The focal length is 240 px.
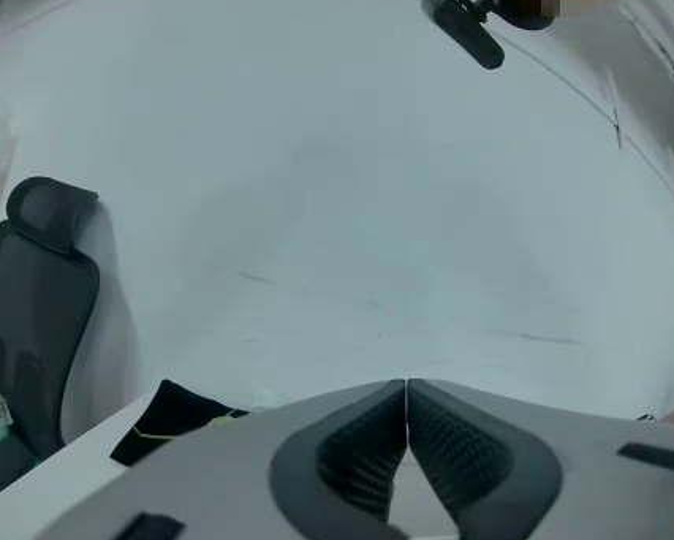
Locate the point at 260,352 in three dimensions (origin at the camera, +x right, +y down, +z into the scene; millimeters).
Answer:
(-169, 175, 513)

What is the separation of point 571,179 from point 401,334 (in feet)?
2.445

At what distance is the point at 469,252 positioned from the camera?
0.505 m

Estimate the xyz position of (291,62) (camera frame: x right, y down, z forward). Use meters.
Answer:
(-0.149, -0.528, 0.516)

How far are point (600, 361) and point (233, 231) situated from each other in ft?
3.941

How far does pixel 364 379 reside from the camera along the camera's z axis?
1.658 feet

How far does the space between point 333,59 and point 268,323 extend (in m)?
0.668

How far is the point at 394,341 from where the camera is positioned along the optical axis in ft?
1.662

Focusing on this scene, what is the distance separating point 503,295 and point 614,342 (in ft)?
2.041

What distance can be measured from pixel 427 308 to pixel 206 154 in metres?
0.623

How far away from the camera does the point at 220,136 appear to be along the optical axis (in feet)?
1.704

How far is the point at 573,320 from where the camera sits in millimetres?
491

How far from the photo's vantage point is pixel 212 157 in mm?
519

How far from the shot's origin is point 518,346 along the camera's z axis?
1.630 feet

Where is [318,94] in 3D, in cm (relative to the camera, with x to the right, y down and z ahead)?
(-6.5, -42.3, 51.4)

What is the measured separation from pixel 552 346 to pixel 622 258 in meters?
0.511

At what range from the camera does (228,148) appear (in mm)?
519

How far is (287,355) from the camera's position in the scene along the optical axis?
0.512 m
